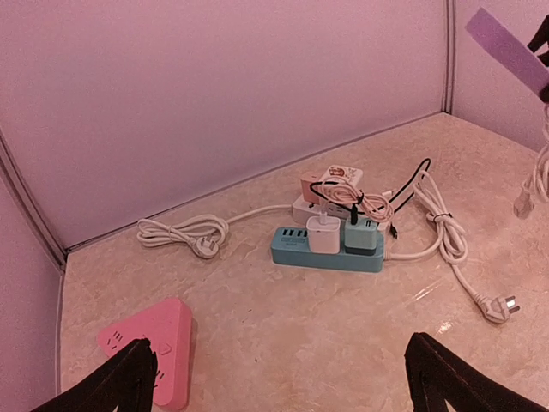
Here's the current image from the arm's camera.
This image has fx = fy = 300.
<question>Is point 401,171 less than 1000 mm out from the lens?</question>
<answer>Yes</answer>
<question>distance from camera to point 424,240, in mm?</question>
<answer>About 427 mm from the camera.</answer>
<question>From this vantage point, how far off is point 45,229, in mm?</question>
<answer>About 485 mm.</answer>
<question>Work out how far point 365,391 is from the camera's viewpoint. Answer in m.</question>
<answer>About 0.265 m from the camera.</answer>
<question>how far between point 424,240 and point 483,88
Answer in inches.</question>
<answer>Approximately 26.7 in.</answer>
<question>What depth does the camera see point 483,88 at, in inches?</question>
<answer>I'd say 29.4 in.</answer>
